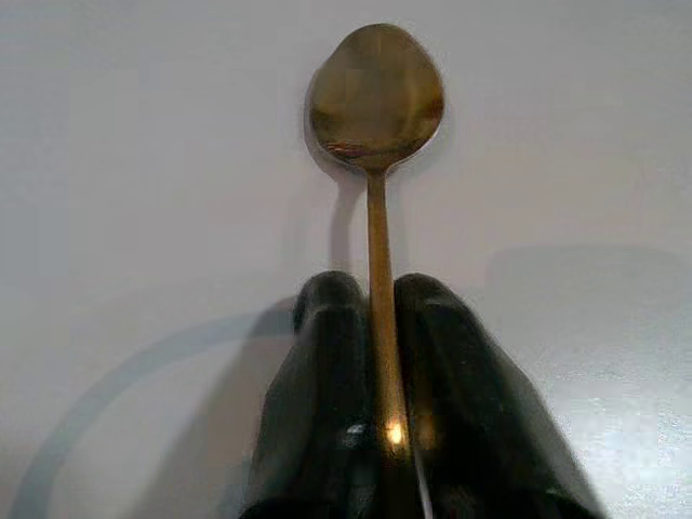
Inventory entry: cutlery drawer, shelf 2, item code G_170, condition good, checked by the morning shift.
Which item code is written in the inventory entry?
Item code G_170
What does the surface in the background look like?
It is a smooth, whitish surface with a curved grey-blue line on it.
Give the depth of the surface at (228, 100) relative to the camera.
13.3 centimeters
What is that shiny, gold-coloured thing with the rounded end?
It is a spoon.
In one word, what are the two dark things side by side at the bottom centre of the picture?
Fingers
